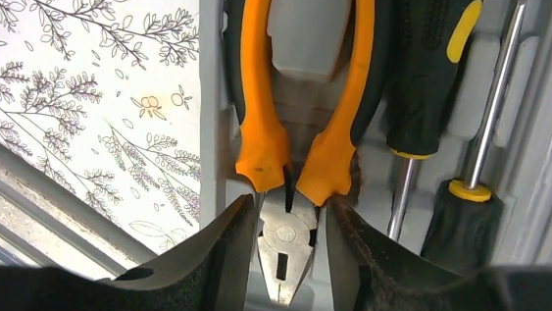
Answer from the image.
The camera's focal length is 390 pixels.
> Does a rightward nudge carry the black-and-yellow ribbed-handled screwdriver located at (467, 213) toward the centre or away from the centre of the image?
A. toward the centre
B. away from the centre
B. away from the centre
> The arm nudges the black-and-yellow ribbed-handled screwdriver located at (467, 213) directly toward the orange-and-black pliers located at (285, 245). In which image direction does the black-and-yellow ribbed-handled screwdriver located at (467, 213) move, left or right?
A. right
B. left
B. left
